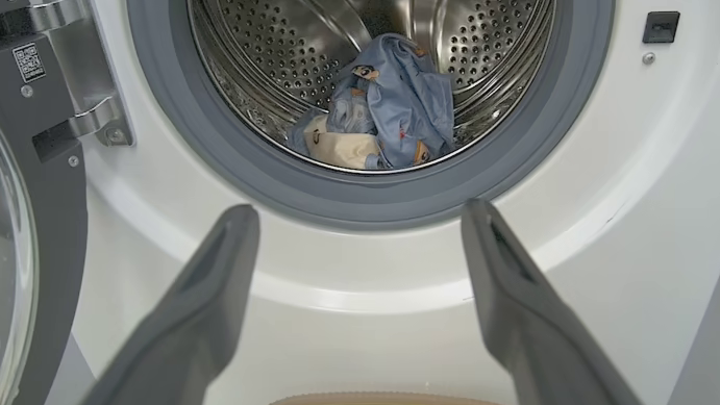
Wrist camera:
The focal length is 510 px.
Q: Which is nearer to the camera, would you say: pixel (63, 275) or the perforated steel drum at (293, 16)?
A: pixel (63, 275)
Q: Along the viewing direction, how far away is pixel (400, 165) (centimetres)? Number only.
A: 50.4
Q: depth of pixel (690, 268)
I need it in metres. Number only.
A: 0.413
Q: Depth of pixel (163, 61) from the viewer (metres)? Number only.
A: 0.339
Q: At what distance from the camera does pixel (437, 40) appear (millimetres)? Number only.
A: 607
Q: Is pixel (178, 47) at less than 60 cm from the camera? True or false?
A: True
